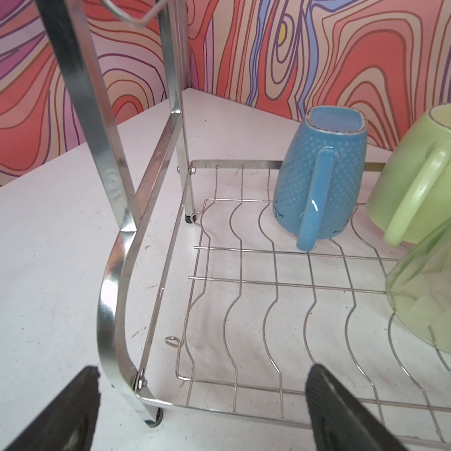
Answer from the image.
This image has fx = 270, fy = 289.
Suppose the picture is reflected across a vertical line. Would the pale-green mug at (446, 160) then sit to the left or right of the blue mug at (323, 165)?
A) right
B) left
B
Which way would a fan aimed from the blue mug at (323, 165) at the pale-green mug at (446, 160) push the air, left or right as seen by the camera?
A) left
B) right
B
